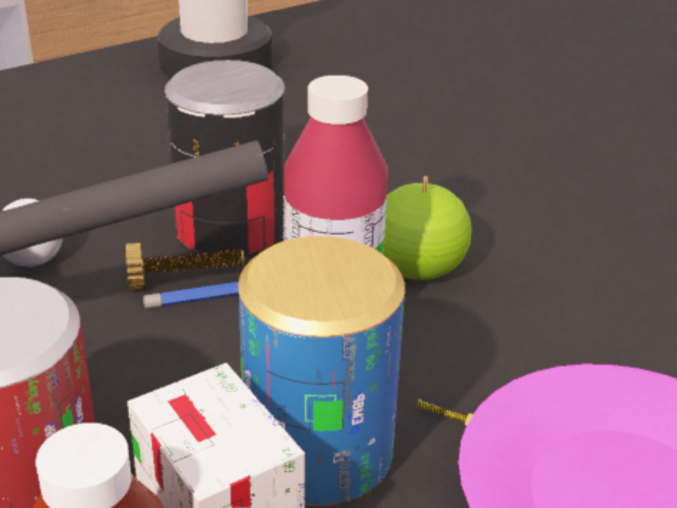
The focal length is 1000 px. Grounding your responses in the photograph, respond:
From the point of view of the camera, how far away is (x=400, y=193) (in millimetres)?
616

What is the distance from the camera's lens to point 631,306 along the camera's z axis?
2.028 ft

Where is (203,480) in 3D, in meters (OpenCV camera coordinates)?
(-0.051, 0.086, 0.382)

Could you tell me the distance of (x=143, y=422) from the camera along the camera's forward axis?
0.407 m

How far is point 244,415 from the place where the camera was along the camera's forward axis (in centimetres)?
41.2

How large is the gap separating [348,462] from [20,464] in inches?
5.70

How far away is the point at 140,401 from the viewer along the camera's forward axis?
0.417 m

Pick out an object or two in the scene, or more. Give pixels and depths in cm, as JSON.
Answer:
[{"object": "plate", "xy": [634, 477], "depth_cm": 49.6}]

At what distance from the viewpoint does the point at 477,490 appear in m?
0.469

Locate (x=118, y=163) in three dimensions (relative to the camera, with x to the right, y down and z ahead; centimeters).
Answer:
(-16.6, -6.8, 75.2)

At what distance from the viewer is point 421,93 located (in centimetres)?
86.7

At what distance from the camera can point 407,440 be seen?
51.8 cm
